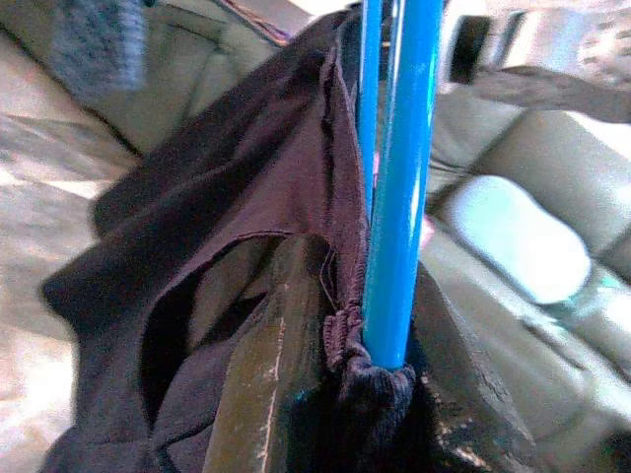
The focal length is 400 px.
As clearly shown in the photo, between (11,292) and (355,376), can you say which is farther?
(11,292)

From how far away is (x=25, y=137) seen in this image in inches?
41.76

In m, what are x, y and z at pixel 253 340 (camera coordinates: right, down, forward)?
(-0.010, 0.017, 0.064)

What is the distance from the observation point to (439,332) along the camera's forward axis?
6.4 centimetres

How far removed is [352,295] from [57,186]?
116.8 cm

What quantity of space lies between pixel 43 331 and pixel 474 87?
883 millimetres

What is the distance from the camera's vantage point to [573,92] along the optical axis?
0.289 meters

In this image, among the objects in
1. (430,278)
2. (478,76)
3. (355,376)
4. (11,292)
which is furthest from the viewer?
(11,292)

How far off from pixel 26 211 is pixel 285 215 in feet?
3.423

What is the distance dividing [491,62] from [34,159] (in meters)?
1.138

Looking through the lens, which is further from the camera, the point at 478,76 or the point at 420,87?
the point at 478,76

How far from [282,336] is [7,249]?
1.025 meters

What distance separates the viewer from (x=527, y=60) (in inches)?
11.29

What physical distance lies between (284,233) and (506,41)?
0.907 ft

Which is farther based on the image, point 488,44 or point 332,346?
point 488,44

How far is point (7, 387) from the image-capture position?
699 millimetres

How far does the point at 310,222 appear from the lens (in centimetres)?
11.0

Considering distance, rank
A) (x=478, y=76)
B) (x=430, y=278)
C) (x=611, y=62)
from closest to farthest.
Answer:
(x=430, y=278) → (x=611, y=62) → (x=478, y=76)

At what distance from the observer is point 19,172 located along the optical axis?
97.3 cm

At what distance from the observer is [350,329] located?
0.061 m

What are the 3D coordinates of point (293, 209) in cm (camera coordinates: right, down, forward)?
(-0.7, -0.8, 11.9)

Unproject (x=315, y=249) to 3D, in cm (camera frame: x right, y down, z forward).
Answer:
(-0.1, 0.3, 8.3)

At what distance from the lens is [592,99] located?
0.944 feet
